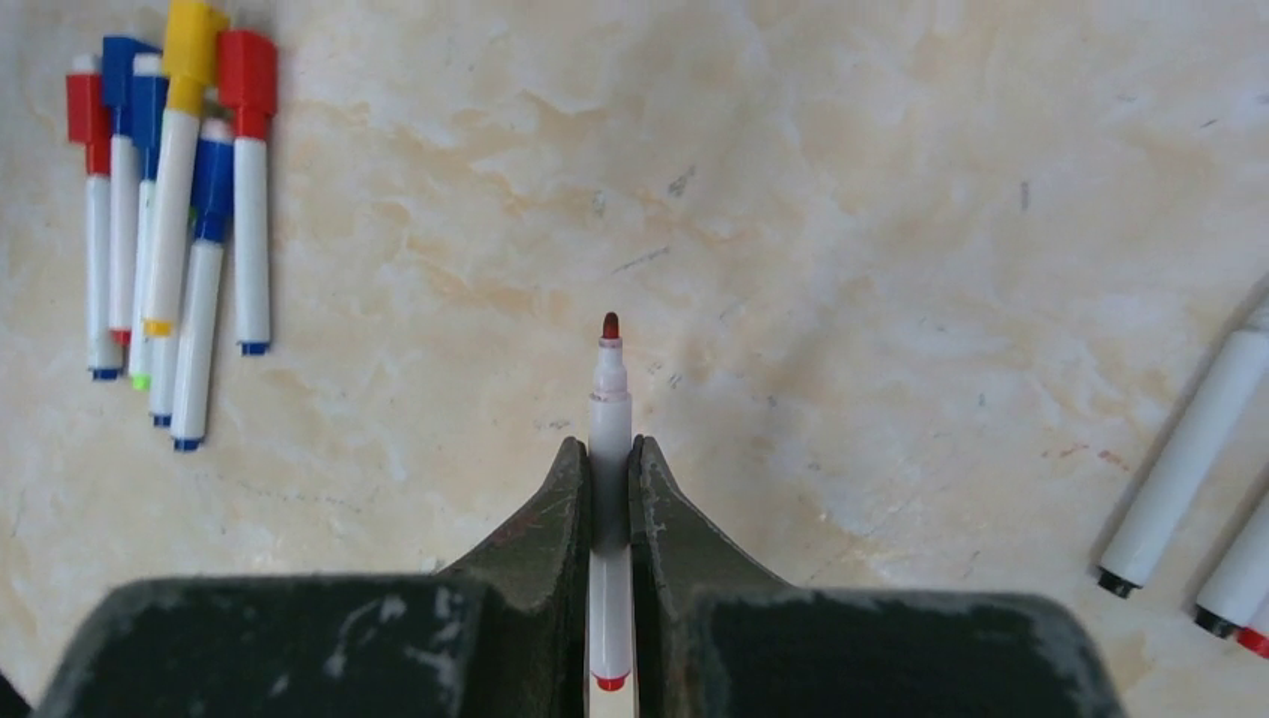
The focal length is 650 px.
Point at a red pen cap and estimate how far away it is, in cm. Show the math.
Position in the image: (86, 108)
Opposite edges: (86, 55), (90, 174)
Size in the image = √((90 − 86)² + (174 − 55)²) = 119 px
Actual size ≈ 3.9 cm
Depth = focal length × actual size / size in the image = 650 × 3.9 / 119 = 21.3 cm
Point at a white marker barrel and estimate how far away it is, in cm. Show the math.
Position in the image: (253, 328)
Opposite edges: (249, 138), (253, 353)
Size in the image = √((253 − 249)² + (353 − 138)²) = 215 px
Actual size ≈ 7.0 cm
Depth = focal length × actual size / size in the image = 650 × 7.0 / 215 = 21.2 cm
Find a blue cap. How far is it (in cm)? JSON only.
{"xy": [120, 48], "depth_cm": 21.5}
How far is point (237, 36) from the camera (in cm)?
20.3
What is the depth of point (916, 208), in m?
0.174
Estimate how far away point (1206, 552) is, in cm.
16.2
